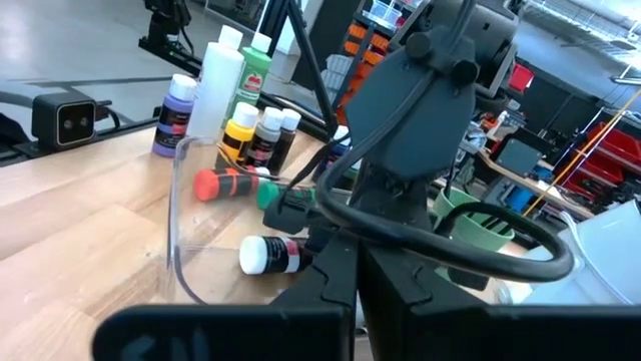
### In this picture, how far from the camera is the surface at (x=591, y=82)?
About 145.3 inches

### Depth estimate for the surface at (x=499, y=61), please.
About 9.1 inches

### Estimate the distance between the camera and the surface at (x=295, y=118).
About 17.9 inches

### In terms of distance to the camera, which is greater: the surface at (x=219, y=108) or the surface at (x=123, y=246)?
The surface at (x=219, y=108)

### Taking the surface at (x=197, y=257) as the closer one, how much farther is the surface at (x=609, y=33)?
About 128.1 inches

